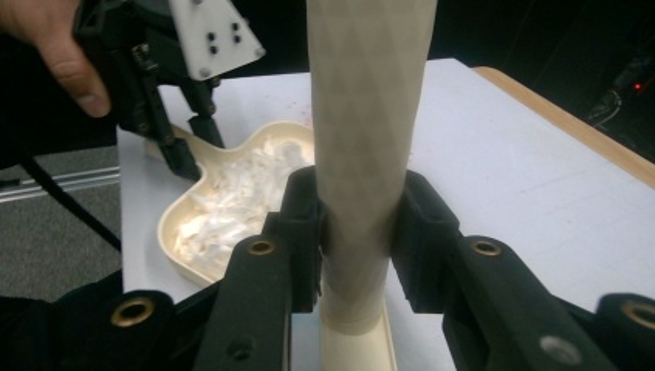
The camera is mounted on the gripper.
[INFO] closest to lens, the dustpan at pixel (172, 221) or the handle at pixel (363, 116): the handle
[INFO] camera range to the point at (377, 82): 2.6 inches
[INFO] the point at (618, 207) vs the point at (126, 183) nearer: the point at (126, 183)
